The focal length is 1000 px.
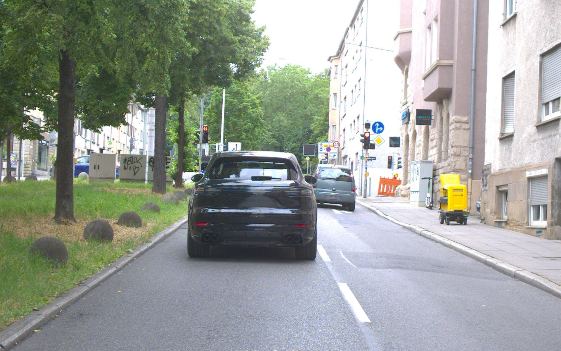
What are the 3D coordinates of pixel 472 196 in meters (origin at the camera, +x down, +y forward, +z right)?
(0.71, 28.67, 5.54)

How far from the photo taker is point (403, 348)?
8.46m

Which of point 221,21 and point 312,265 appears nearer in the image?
point 312,265

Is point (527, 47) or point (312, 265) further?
point (527, 47)

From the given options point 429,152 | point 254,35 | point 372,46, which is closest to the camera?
point 254,35

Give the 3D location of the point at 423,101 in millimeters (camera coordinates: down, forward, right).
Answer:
(-3168, 45228, 6530)

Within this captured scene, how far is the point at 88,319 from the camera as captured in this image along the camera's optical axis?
30.8 feet

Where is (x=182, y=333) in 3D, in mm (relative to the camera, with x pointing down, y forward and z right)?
(1392, 8686, -833)

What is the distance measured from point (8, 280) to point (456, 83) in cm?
2736

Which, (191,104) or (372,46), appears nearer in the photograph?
(191,104)

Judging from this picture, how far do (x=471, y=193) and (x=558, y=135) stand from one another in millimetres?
6047

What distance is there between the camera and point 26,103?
28296 mm

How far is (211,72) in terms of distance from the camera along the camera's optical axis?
39194 millimetres

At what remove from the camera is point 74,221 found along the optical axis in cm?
1806

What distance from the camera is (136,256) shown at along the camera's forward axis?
48.3 ft

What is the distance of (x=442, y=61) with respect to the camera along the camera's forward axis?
122 feet

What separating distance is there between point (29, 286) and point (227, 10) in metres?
21.4

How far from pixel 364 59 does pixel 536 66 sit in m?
52.9

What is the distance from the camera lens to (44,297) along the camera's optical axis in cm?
964

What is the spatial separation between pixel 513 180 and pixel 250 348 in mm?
19768

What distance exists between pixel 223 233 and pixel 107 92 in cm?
1993

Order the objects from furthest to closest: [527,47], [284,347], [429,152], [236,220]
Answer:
[429,152], [527,47], [236,220], [284,347]

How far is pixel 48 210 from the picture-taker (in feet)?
65.1
